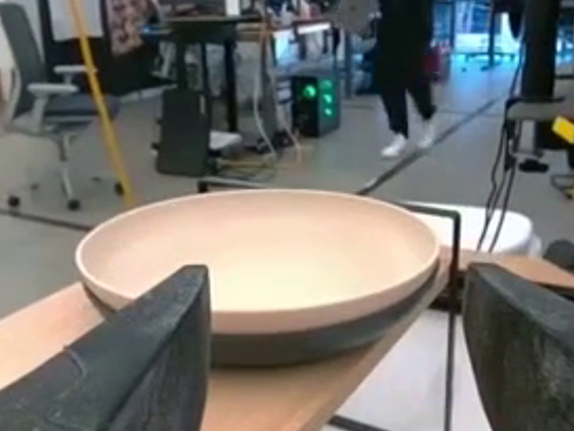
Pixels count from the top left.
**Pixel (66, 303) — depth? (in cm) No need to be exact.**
around 40 centimetres

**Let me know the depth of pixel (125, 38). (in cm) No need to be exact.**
around 537 centimetres

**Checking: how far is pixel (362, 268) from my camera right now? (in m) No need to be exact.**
around 0.41 metres

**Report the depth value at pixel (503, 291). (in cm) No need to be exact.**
around 9 centimetres

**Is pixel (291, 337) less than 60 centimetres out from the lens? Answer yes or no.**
yes

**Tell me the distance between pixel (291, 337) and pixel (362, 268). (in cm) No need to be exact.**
around 12 centimetres

